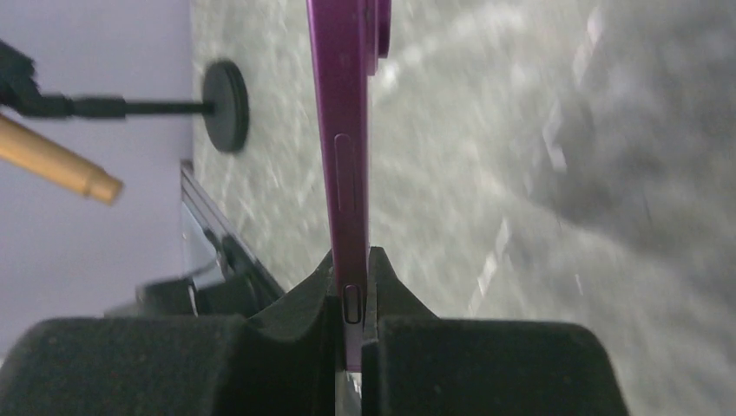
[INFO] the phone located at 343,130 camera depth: 2.4 inches.
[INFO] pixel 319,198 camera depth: 13.1 inches.
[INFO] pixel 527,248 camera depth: 7.7 inches.
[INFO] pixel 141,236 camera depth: 25.3 inches.
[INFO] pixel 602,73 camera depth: 6.1 inches.
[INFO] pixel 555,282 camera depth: 7.3 inches.
